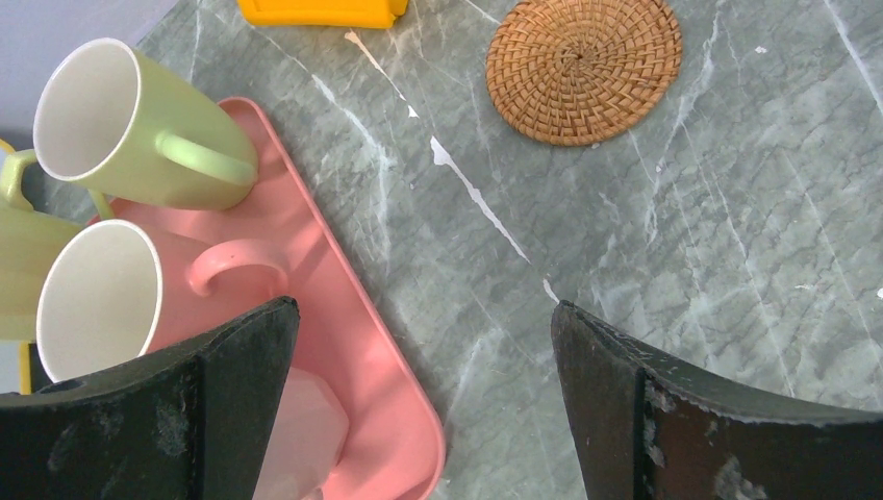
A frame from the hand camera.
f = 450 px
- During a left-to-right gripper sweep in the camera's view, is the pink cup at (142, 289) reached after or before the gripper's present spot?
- Before.
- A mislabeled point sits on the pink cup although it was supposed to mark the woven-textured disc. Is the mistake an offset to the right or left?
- Left.
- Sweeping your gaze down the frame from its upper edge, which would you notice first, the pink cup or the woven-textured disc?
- The woven-textured disc.
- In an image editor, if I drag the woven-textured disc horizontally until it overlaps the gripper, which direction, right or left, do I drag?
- Left.
